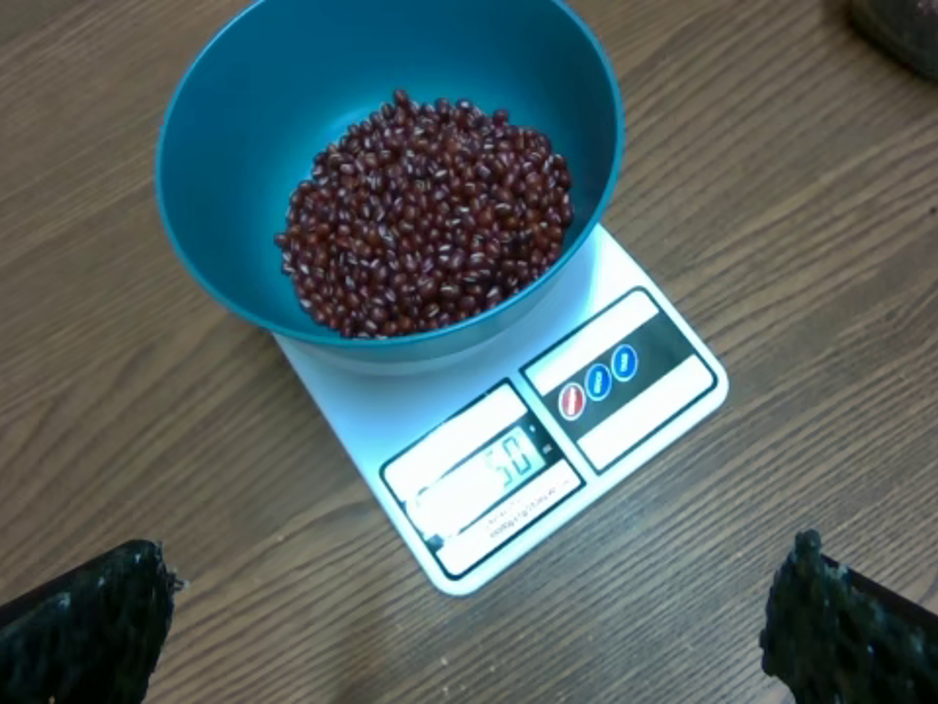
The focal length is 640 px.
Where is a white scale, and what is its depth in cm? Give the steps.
Location: (491, 433)
Opposite edges: (362, 473), (649, 281)
Size in the image = sqrt((649 - 362)^2 + (473 - 281)^2) = 345 px
Real size ≈ 15.0 cm
Distance = focal length * real size / size in the image = 640 * 15.0 / 345 = 27.8 cm
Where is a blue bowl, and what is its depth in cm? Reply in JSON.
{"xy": [309, 59], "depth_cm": 27.4}
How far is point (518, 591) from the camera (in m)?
0.263
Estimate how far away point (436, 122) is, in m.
0.291
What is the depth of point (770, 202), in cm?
31.6
